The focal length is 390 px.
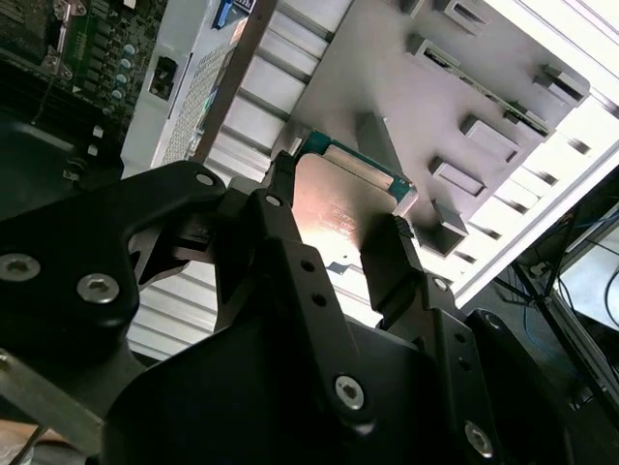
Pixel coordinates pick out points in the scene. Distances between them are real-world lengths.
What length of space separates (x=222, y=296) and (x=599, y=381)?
1.277m

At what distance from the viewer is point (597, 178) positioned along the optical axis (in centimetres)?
38.6

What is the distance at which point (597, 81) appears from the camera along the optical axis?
1.099 feet

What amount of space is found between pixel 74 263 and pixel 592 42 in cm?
40.9

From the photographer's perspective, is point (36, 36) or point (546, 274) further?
point (546, 274)

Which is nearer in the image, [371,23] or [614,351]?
[371,23]

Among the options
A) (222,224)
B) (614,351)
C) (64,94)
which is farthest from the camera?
(614,351)

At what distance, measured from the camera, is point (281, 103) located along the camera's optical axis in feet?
1.165

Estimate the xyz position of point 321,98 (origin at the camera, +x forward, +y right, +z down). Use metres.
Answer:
(0.347, 0.012, -0.120)

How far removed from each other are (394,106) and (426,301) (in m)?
0.279

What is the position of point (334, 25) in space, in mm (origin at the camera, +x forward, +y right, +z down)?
(318, 22, -171)

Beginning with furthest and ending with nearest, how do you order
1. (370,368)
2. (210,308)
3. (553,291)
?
(553,291) > (210,308) > (370,368)

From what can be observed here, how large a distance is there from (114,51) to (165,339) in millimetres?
386

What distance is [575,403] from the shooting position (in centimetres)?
187.9

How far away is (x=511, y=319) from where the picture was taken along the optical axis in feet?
5.331

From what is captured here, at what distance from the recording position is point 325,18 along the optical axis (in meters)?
0.315

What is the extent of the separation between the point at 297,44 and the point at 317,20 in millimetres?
25

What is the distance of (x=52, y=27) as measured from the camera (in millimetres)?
304

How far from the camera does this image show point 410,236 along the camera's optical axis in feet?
0.463

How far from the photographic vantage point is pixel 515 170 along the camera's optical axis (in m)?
0.379

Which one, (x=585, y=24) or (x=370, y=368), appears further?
(x=585, y=24)

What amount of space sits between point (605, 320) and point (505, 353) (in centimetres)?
177.9

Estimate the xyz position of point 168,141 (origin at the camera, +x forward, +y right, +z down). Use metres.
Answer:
(0.224, -0.081, -0.052)
